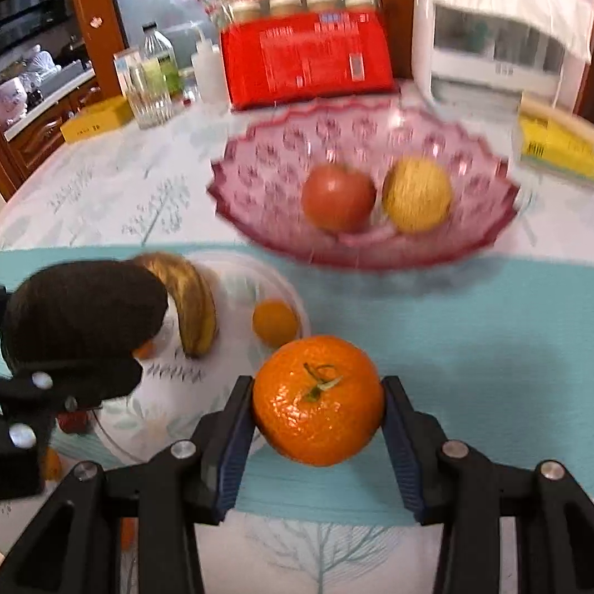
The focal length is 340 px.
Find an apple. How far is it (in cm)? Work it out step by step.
Position in the image: (336, 194)
Edges: (303, 187), (372, 210)
Size in the image = √((372 − 303)² + (210 − 187)²) = 73 px
Real size ≈ 6.4 cm
Distance = focal length × real size / size in the image = 340 × 6.4 / 73 = 29.8 cm
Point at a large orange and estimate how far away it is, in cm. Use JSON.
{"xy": [317, 398], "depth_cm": 9.4}
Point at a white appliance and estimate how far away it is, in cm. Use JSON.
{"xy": [472, 24], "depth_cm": 35.2}
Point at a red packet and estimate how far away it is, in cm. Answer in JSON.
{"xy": [296, 57], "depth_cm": 45.7}
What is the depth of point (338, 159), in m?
0.370
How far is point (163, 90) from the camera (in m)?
0.505
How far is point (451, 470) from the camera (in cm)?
6.9
